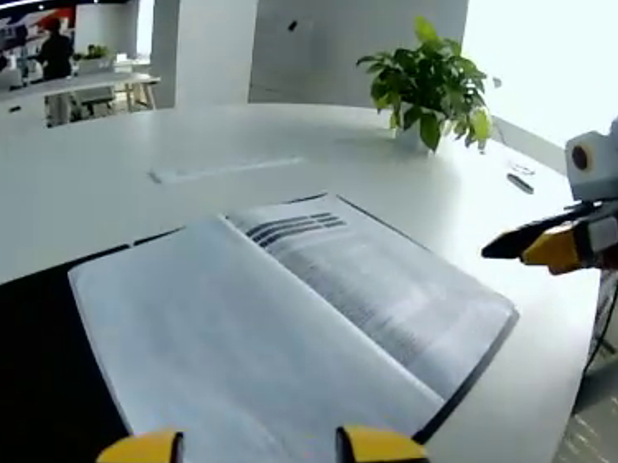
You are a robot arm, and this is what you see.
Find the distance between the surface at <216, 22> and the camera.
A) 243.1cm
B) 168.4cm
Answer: A)
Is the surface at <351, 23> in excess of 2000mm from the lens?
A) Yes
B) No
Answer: A)
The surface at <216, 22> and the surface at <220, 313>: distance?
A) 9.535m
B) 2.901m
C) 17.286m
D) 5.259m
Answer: B)
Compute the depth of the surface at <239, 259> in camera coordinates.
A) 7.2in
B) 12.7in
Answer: B)
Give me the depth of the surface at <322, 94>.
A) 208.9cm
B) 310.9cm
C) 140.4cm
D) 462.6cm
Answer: B)
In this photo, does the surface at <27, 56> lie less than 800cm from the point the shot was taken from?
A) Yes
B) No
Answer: A)
